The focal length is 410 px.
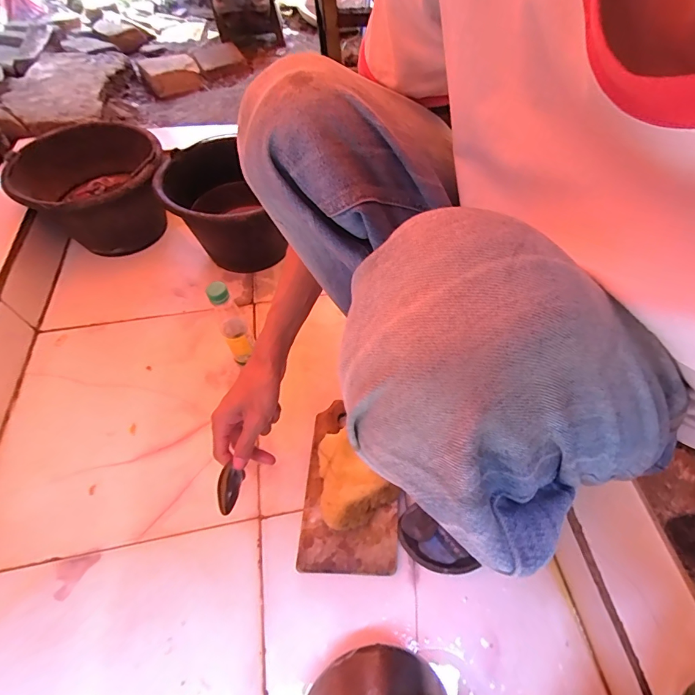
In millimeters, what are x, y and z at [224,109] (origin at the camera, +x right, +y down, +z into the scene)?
(-473, -943, 1607)

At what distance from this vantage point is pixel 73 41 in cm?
208.9

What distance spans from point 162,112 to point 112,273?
3.812 ft

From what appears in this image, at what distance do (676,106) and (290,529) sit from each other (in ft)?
2.056

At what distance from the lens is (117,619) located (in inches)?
22.82

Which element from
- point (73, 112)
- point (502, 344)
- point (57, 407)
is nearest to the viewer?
point (502, 344)

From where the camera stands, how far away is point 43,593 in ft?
1.939

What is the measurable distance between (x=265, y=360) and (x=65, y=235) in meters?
0.671

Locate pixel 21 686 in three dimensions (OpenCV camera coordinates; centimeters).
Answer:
(-37.1, 38.7, 55.2)

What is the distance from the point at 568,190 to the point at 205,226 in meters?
0.701

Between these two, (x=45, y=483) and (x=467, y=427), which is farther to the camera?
(x=45, y=483)

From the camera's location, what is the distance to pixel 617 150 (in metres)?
0.195

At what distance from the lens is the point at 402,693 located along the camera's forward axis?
0.428 meters

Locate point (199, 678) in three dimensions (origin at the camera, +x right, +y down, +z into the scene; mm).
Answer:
(-169, 386, 543)

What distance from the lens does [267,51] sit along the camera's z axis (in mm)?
1998

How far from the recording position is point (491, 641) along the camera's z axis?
1.770 feet

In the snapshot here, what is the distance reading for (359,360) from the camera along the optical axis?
0.581 ft

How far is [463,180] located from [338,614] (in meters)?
0.550

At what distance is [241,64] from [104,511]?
204.5cm

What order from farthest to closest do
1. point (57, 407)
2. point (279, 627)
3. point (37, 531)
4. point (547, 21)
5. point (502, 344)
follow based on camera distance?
point (57, 407) > point (37, 531) > point (279, 627) > point (547, 21) > point (502, 344)

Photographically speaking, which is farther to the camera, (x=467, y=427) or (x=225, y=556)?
(x=225, y=556)

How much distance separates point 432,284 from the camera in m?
0.155

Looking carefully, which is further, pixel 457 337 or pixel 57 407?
pixel 57 407
